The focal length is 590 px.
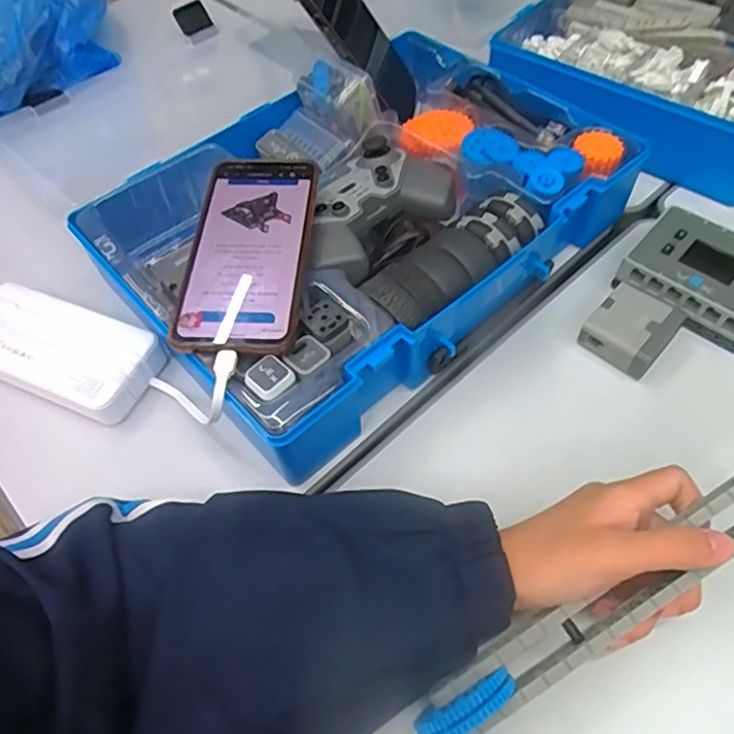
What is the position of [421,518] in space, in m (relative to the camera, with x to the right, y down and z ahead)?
(0.028, 0.078, 0.306)

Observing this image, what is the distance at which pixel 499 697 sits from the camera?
0.27m

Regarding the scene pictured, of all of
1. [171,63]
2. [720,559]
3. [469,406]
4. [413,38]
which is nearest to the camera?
[720,559]

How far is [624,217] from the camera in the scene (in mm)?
496

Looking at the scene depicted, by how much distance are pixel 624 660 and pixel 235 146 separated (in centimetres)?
44.8

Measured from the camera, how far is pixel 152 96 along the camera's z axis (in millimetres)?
658

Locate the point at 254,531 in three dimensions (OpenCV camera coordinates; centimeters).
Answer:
(-5.9, 8.6, 31.0)

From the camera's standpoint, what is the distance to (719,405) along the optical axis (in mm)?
396

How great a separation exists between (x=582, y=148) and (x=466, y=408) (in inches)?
8.47

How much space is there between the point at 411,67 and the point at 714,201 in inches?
11.55

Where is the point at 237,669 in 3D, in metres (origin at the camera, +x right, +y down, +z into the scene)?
(-0.062, 0.145, 0.283)

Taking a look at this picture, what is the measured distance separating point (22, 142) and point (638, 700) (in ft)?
2.26

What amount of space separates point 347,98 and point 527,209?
16.6 cm

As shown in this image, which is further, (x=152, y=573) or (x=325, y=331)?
(x=325, y=331)

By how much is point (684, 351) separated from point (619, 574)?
0.21 meters

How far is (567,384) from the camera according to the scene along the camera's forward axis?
40.9 cm

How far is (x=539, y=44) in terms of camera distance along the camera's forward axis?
1.837ft

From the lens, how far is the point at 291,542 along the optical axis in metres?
0.30

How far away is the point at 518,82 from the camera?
0.50 metres

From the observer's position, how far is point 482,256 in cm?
39.8

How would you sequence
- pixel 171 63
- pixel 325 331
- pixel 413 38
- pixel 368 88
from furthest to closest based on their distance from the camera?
pixel 171 63, pixel 413 38, pixel 368 88, pixel 325 331

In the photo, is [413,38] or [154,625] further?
[413,38]

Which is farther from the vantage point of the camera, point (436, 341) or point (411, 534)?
point (436, 341)
